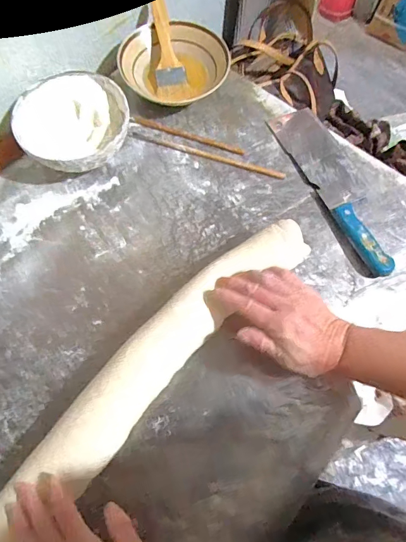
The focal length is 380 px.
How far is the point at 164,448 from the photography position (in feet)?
1.45

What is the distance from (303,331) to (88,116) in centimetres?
42.0

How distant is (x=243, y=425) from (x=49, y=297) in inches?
11.56

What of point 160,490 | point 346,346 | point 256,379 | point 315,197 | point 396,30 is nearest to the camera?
point 346,346

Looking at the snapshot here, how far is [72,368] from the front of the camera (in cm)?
47.1

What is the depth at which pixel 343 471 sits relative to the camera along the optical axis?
111.7cm

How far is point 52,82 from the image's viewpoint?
531mm

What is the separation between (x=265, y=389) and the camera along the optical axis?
0.47m

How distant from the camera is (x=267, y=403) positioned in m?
0.46

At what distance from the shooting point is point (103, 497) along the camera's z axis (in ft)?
1.38

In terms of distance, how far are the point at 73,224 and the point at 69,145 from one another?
109 mm

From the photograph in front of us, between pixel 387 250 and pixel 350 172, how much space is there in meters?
0.13

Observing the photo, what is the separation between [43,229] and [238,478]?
1.323 ft

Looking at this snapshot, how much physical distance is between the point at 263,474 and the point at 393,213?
386mm

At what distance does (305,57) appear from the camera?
0.79m

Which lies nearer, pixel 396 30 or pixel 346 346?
pixel 346 346

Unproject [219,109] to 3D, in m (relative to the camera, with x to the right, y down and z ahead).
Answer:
(0.026, -0.253, 0.598)

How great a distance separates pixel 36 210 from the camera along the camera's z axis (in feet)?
1.76

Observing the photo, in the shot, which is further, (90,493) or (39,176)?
(39,176)

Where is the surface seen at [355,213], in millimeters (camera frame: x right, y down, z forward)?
(210, -79, 524)

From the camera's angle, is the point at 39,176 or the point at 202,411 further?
the point at 39,176

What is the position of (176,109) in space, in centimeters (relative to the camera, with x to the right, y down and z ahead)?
(-4.2, -25.1, 59.1)

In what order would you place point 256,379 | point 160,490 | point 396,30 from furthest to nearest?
point 396,30
point 256,379
point 160,490
